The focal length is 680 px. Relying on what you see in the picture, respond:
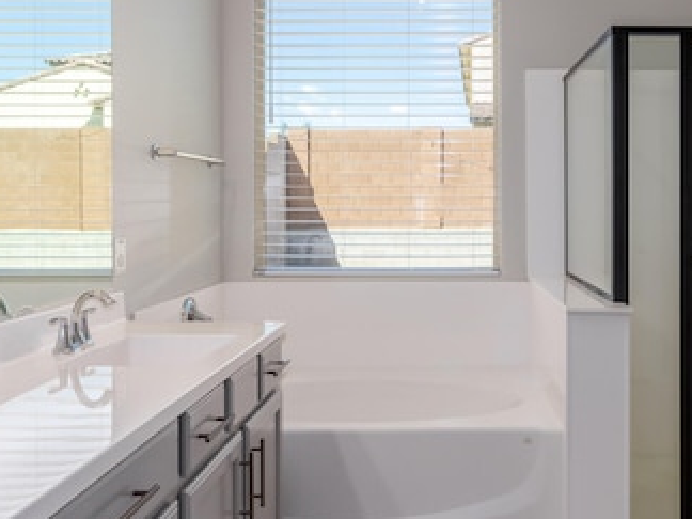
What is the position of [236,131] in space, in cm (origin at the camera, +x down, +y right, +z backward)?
(-61, -50, -325)

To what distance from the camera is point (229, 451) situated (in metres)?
1.76

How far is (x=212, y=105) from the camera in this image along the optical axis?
3139 mm

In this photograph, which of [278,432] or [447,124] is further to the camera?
[447,124]

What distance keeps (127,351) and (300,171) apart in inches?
56.1

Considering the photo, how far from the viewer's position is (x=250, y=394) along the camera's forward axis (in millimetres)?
1936

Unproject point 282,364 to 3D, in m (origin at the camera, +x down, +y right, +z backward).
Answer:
(0.32, -0.18, -2.23)

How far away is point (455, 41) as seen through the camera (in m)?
3.11

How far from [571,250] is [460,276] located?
1.74 ft

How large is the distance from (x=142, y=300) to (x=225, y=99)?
1.15 metres

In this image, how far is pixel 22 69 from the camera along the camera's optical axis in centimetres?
181

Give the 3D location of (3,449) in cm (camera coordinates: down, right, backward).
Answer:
(29, -52, -120)

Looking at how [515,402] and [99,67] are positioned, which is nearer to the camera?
[99,67]

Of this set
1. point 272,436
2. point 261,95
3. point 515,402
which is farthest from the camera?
point 261,95

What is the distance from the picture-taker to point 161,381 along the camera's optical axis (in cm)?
159

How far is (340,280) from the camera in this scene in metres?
3.26

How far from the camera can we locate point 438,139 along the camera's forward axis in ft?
10.4

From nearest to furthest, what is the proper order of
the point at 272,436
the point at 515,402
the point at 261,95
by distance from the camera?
1. the point at 272,436
2. the point at 515,402
3. the point at 261,95

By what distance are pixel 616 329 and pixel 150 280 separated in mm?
1634

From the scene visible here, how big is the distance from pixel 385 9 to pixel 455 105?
0.57 meters

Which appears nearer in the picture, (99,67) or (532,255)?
(99,67)

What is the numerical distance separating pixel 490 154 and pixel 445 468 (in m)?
1.47

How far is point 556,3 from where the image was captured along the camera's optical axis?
296 centimetres
